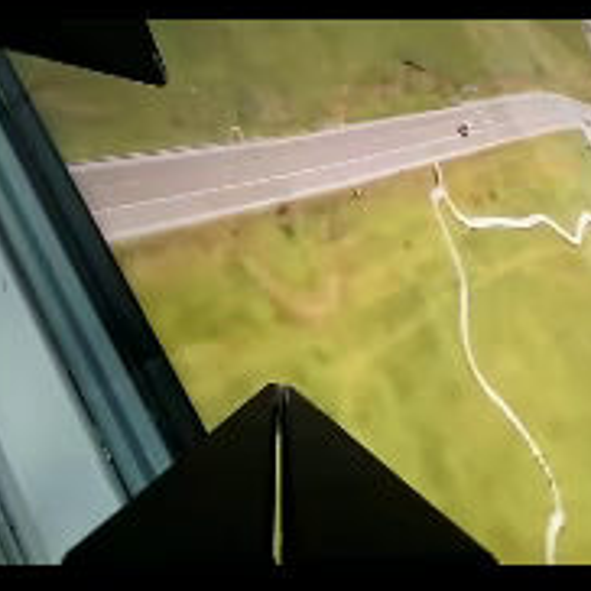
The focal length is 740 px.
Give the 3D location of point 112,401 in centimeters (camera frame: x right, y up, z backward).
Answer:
(-13.2, -7.6, -52.9)

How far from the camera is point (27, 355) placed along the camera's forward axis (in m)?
0.558

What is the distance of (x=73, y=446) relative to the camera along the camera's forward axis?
52.6 cm

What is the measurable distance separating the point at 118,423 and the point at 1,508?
0.108 m

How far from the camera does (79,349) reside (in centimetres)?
54.8

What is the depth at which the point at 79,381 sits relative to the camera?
1.775 ft

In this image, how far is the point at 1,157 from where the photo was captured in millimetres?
614

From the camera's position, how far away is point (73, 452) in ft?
1.726

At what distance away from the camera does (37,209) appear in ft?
1.946

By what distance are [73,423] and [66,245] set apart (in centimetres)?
14.1

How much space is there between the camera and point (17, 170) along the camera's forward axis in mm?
606

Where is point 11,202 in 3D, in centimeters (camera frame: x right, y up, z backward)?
(-22.9, 7.5, -59.9)

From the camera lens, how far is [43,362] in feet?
1.812

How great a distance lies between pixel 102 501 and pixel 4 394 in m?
0.116

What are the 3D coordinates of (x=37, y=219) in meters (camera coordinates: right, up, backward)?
(-0.205, 0.061, -0.590)
